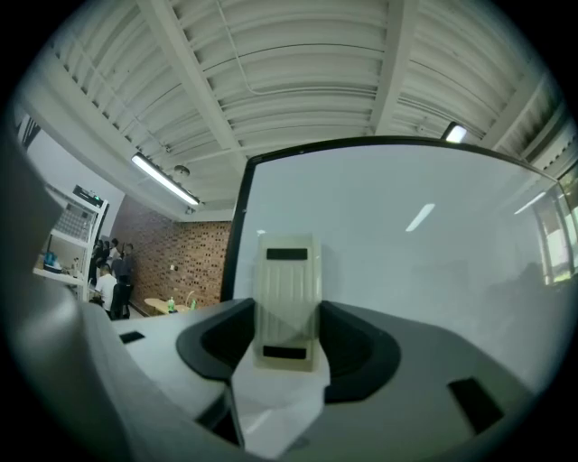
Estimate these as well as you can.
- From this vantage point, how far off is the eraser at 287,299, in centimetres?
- Somewhere near 9.7 centimetres.
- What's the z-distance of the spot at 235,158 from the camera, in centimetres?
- 146.0 centimetres from the camera.
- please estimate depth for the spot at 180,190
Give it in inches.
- That's 64.6 inches.
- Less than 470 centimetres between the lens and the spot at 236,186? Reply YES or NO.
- YES
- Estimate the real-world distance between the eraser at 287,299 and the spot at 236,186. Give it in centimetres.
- ~249.6 centimetres
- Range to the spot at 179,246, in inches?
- Its depth is about 100.5 inches.
